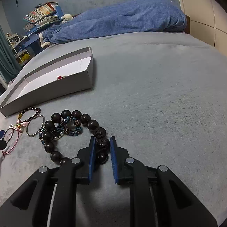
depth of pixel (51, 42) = 76 centimetres
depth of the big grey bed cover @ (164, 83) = 17 centimetres
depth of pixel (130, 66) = 23 centimetres
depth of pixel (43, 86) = 17 centimetres
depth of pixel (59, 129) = 13 centimetres
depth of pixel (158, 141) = 11 centimetres
